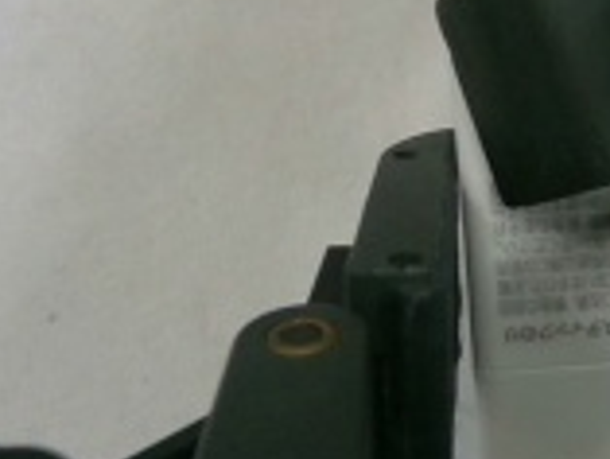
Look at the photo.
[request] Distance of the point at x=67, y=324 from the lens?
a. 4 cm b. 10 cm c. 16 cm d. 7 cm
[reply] c.
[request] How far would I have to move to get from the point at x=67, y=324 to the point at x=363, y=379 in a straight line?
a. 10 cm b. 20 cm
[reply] a.
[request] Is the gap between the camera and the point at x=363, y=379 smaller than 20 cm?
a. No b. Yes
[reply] b.
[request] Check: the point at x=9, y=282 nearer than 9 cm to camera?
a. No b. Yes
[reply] a.
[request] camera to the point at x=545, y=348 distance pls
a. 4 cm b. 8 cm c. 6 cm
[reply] b.
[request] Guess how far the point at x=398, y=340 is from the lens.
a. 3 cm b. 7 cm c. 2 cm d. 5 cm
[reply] b.
